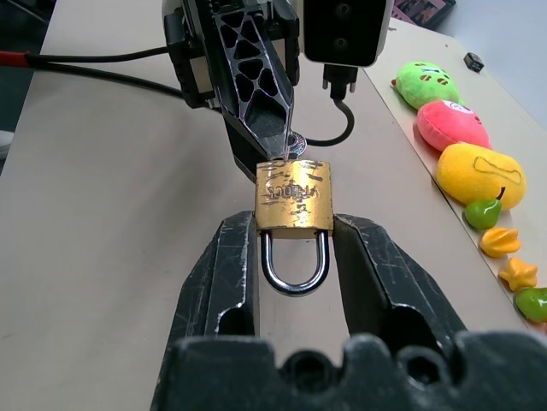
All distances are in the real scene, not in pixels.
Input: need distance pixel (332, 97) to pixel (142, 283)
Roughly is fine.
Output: 0.16 metres
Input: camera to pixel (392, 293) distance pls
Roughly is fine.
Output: 0.07 metres
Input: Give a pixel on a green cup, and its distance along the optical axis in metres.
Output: not in the image
